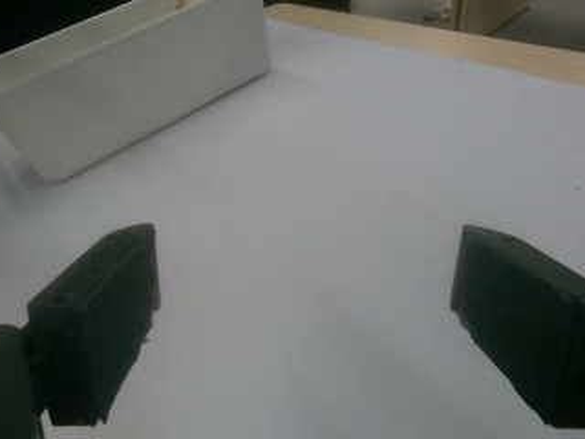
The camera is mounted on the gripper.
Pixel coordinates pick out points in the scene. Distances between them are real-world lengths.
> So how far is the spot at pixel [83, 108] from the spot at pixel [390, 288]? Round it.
29 centimetres
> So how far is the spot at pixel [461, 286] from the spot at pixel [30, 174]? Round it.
41 centimetres
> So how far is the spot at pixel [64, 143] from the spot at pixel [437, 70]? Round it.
35 centimetres
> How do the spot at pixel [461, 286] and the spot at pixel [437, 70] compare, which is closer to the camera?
the spot at pixel [461, 286]
